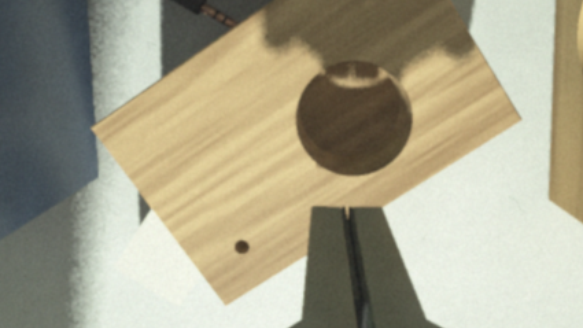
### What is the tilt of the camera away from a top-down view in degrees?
14

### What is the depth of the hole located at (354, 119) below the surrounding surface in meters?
0.023

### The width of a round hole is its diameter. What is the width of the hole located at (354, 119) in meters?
0.030

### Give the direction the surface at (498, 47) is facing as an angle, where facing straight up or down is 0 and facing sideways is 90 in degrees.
0

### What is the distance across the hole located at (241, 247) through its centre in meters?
0.004

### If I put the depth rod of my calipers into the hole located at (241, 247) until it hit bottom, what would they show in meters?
0.003

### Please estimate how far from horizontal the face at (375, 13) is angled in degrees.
0

